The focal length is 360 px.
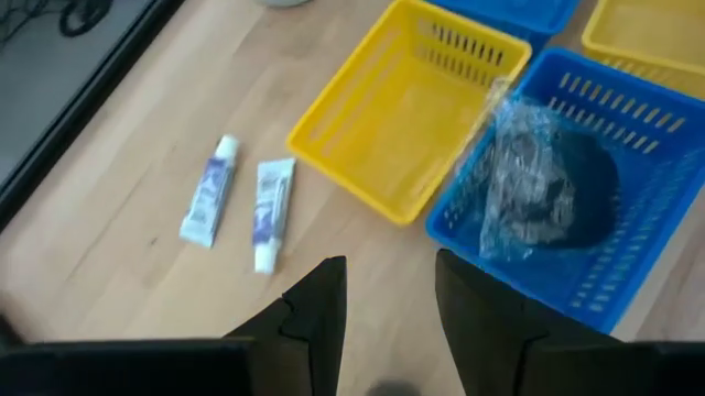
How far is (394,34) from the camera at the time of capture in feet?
0.95

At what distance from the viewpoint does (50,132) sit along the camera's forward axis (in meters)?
0.39

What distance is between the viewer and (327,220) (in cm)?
30.2

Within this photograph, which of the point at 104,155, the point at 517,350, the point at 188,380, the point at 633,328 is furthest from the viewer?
the point at 104,155

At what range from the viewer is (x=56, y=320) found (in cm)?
33.7

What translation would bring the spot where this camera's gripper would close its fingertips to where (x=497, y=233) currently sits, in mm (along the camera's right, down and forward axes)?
(73, 0, 100)

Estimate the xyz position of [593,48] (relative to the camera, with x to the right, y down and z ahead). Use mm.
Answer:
(154, -99, 229)

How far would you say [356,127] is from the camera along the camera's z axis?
1.023ft

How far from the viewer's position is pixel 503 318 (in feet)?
0.22

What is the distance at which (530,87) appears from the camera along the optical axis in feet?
0.78

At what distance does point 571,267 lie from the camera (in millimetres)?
247

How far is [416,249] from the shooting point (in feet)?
0.91

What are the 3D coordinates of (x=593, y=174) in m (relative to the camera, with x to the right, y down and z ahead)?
(0.145, -0.017, 0.216)

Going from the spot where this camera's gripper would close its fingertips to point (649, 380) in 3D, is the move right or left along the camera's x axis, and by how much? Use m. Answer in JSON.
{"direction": "right", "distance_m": 0.020}

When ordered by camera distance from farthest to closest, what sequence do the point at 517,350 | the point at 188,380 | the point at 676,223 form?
the point at 676,223, the point at 517,350, the point at 188,380

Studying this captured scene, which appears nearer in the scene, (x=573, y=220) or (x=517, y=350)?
(x=517, y=350)

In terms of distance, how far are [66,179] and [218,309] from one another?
0.800 feet

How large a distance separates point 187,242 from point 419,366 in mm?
228

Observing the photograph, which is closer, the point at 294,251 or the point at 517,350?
the point at 517,350

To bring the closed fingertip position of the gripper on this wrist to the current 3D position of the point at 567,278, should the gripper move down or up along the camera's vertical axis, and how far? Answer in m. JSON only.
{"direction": "down", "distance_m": 0.034}

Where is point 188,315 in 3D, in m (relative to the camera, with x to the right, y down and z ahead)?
(-0.144, 0.098, 0.307)

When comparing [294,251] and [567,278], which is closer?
[567,278]

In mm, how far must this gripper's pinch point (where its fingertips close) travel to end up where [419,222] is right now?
179

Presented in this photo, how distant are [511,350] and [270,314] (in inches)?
1.75

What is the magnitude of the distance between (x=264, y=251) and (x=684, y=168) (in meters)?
0.28

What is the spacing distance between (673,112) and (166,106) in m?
0.43
